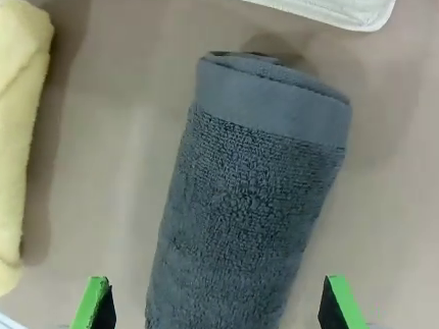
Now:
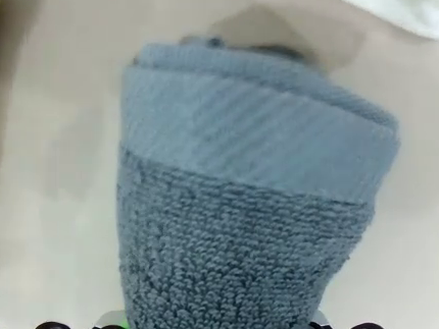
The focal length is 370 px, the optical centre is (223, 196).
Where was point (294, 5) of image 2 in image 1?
[258, 23]
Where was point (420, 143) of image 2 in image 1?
[365, 114]
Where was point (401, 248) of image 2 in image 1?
[361, 201]
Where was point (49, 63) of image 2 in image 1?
[92, 76]
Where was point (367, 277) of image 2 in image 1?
[335, 226]
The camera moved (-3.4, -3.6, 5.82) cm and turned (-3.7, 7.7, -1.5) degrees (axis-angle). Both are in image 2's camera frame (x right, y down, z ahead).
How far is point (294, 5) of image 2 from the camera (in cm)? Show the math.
Match in image 1: (258, 23)
Lens distortion: too large to triangulate
Depth ≈ 14.2 cm
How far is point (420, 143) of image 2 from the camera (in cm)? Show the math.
Match in image 1: (365, 114)
Lens distortion: too large to triangulate
Depth ≈ 15.6 cm
